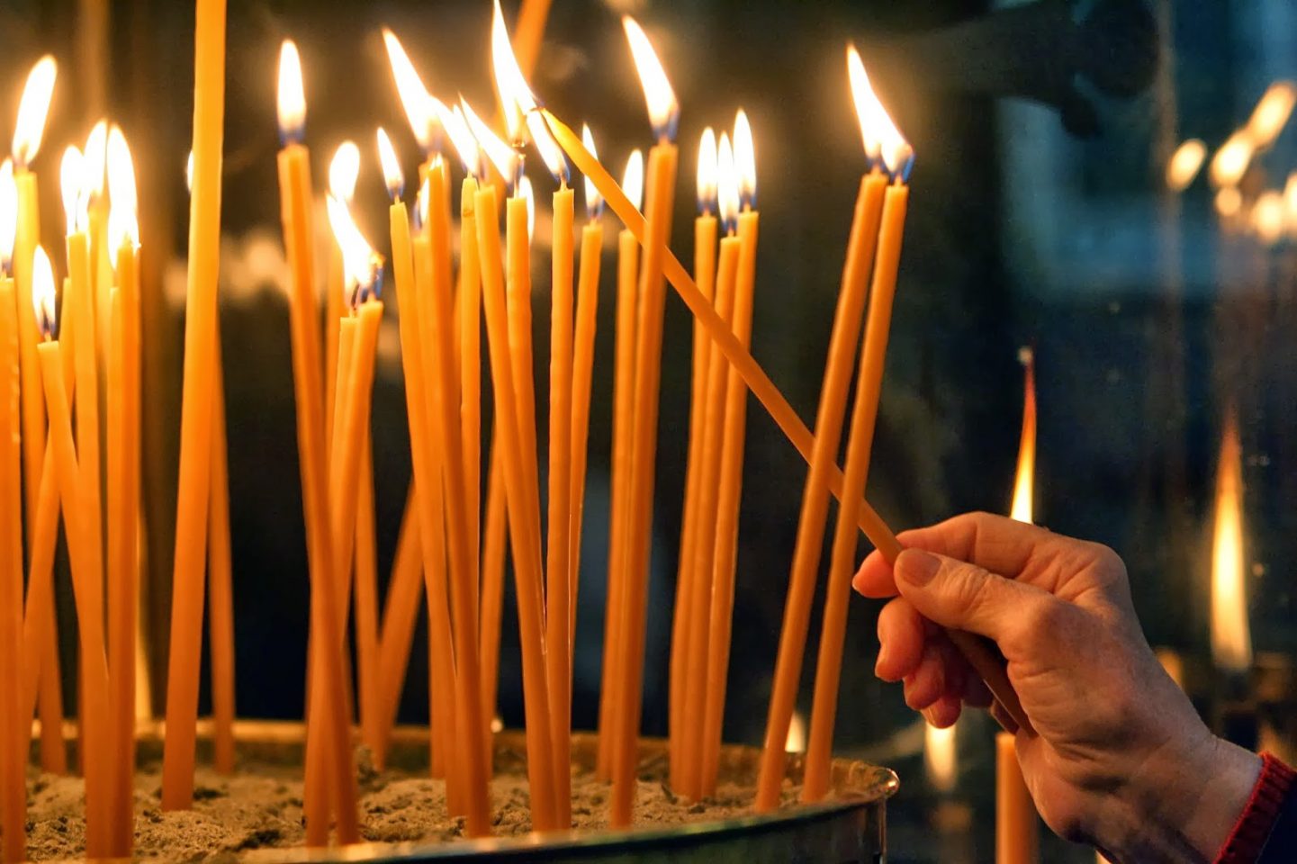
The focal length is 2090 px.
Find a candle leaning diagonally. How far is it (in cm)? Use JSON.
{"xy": [773, 399], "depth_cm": 75.0}
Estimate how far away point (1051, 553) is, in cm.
91.6
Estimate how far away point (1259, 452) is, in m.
1.116
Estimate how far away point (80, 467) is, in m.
0.789
